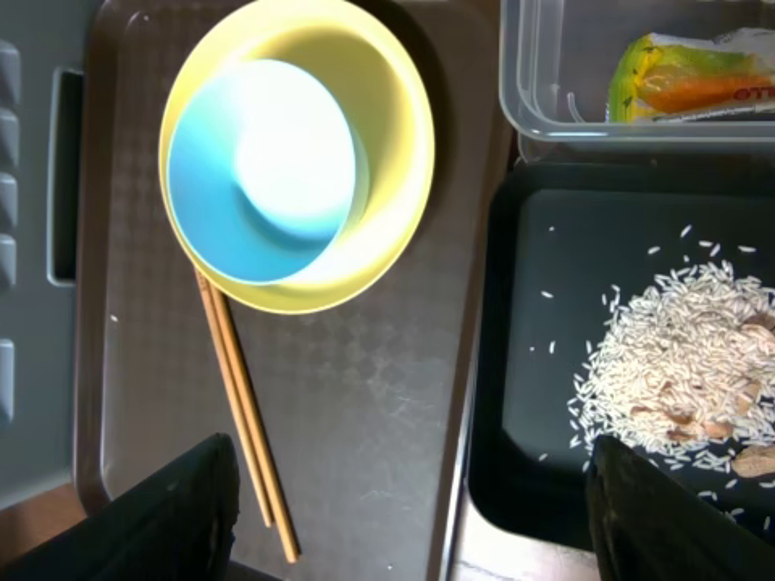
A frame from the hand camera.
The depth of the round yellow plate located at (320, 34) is 12.0 in.
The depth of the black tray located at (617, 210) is 10.6 in.
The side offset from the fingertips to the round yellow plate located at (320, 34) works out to 2.1 in to the left.
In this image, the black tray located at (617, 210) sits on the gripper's right.
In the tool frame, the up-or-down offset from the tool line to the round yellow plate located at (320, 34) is 3.1 in up.
